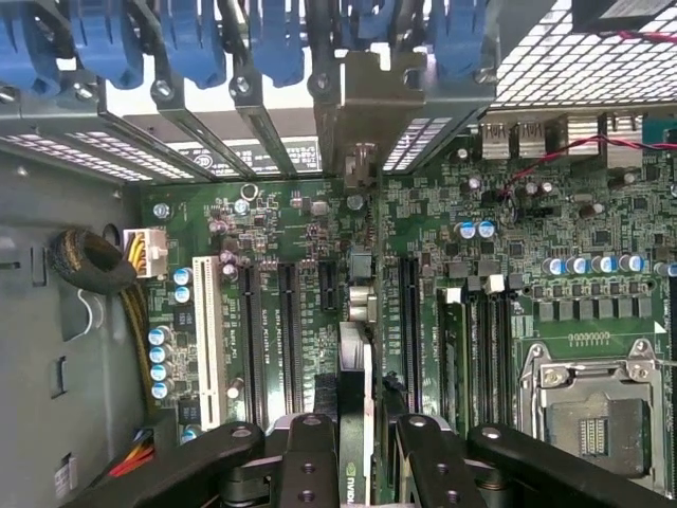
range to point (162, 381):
21.1 cm
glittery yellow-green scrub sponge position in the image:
Not in the image
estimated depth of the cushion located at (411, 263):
No cushion in view
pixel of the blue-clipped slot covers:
(193, 42)
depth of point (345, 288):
21.6 cm
